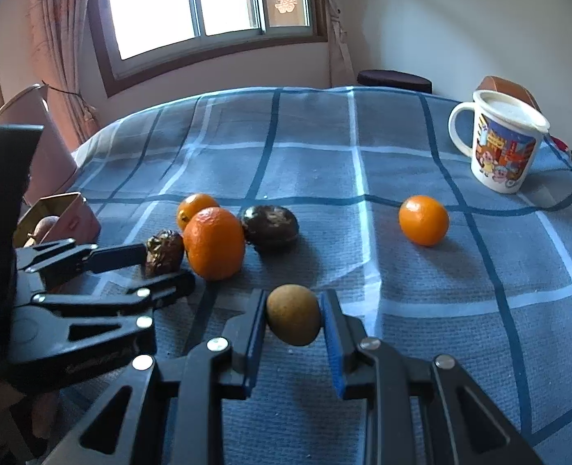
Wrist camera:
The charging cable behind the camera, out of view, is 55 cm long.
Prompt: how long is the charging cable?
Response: The charging cable is 55 cm long.

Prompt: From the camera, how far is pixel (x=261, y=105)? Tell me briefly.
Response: Approximately 0.320 m.

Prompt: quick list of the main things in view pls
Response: black gripper, round fruits, mug, blue plaid cloth, window, curtain, stool

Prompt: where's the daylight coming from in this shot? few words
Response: window at the back left

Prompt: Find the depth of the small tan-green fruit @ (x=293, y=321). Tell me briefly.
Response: 0.101 m, roughly.

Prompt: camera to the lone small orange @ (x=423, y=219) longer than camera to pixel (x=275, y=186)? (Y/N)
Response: N

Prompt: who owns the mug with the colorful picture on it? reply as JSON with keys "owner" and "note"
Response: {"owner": null, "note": "can't tell from the photo"}

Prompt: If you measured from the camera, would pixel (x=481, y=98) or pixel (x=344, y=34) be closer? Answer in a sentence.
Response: Pixel (x=481, y=98) is closer to the camera.

